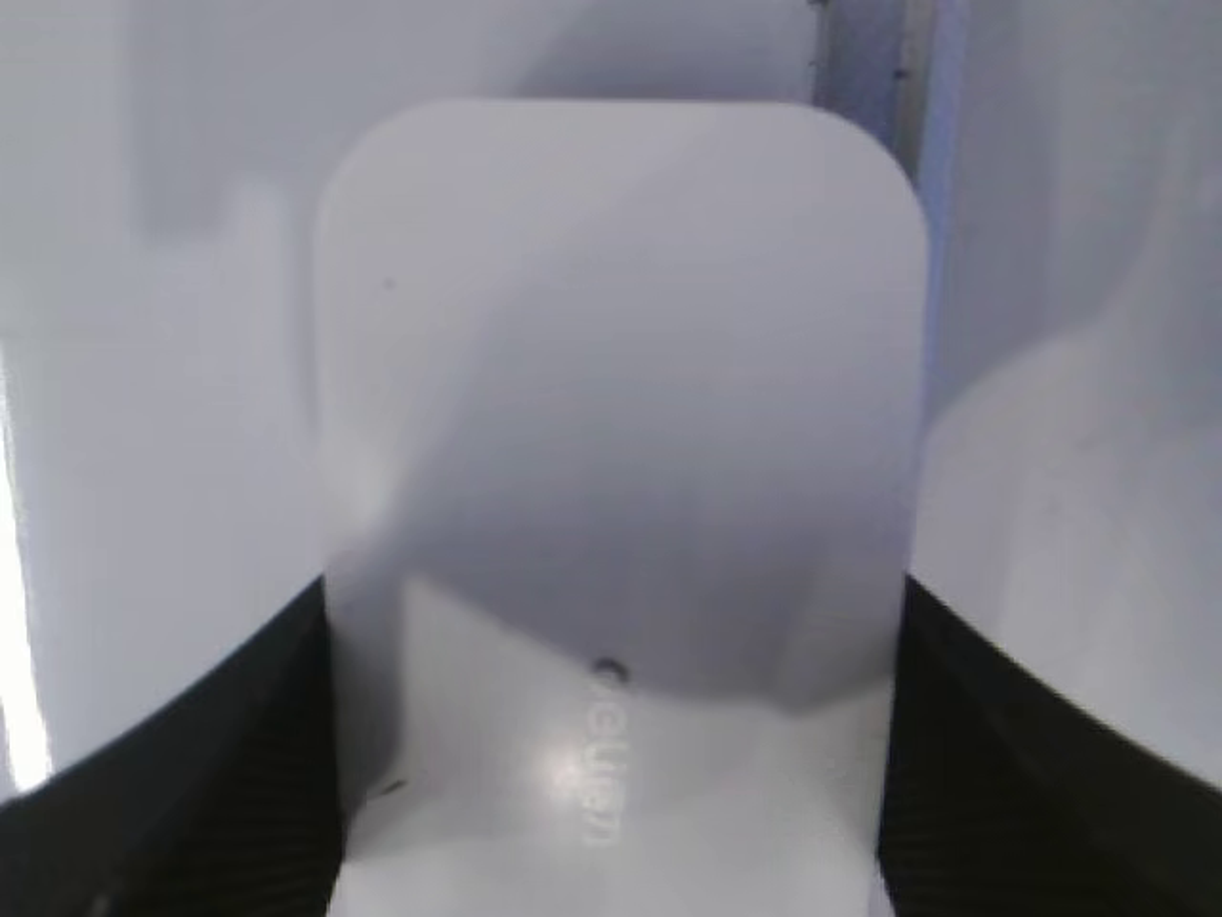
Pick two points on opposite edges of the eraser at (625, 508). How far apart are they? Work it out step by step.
True size ≈ 5.8 cm
Endpoints: (335, 508), (911, 508)
Size in pixels = 911 - 335 = 576 px
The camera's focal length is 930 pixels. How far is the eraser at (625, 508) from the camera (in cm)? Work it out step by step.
Distance = focal length · true size / size in pixels = 930 · 5.8 / 576 = 9.4 cm
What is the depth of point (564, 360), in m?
0.09
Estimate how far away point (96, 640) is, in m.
0.14
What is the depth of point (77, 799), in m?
0.07
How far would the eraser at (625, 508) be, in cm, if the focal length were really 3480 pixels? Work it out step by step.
Distance = focal length · true size / size in pixels = 3480 · 5.8 / 576 = 35.0 cm
